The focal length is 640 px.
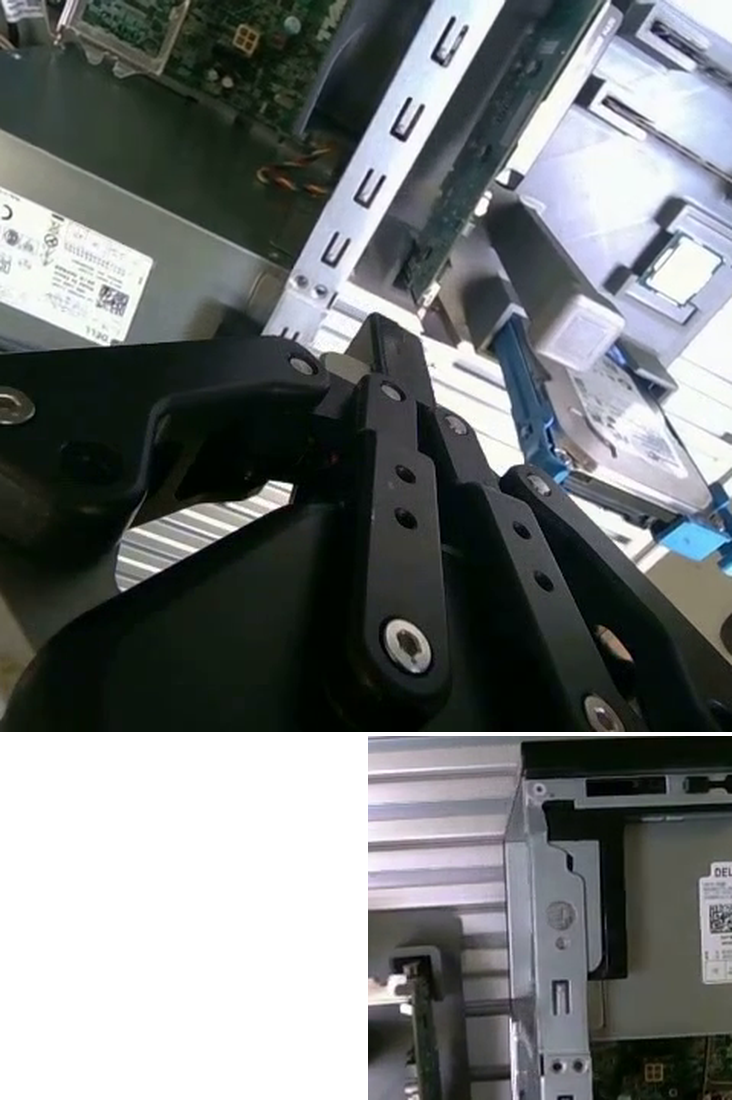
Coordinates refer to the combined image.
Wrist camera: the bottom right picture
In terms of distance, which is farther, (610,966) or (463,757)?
(463,757)

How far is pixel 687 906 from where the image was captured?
0.753 feet

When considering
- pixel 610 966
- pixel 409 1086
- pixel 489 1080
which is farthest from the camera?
pixel 489 1080

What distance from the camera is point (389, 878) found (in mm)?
371

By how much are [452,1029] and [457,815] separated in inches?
4.98

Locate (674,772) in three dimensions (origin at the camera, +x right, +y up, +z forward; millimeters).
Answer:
(41, 48, 220)

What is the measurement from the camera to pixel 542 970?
20.8 cm

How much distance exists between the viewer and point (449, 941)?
37.3 centimetres

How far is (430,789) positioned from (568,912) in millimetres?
197

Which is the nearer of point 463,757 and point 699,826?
point 699,826

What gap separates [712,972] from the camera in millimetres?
230

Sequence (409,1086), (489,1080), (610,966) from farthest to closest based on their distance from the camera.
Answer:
(489,1080)
(409,1086)
(610,966)

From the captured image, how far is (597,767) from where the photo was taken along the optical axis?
0.22 metres

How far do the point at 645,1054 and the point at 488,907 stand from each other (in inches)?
4.91

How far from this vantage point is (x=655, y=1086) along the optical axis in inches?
14.58

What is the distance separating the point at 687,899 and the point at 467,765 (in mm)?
196

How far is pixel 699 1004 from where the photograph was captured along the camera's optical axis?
22.9 cm

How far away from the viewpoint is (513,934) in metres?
0.37

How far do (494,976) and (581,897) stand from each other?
0.579 ft

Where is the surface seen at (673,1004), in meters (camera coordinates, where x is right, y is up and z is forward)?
(0.043, -0.031, 0.228)

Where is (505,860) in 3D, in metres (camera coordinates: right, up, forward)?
(-0.027, 0.033, 0.377)

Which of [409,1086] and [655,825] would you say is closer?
[655,825]

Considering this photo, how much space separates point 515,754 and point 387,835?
0.09 metres
